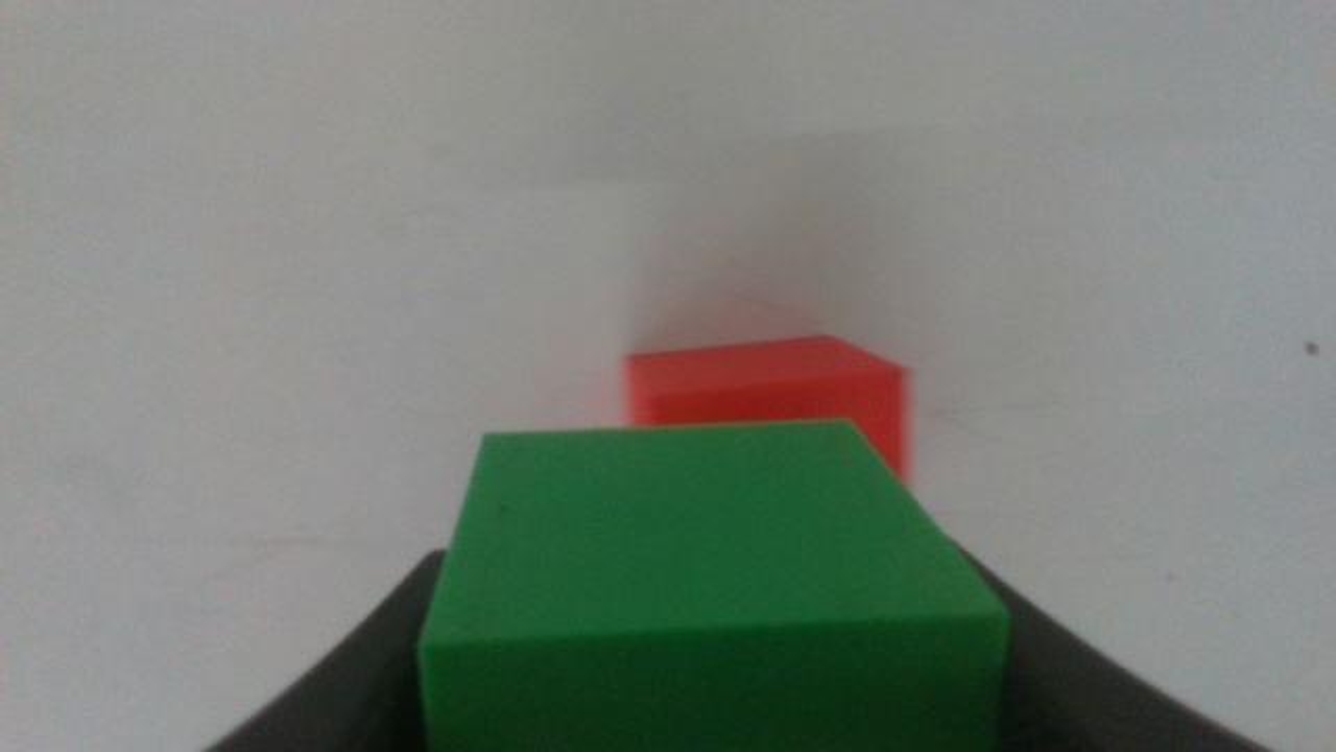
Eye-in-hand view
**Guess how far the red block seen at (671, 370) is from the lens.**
20.5 centimetres

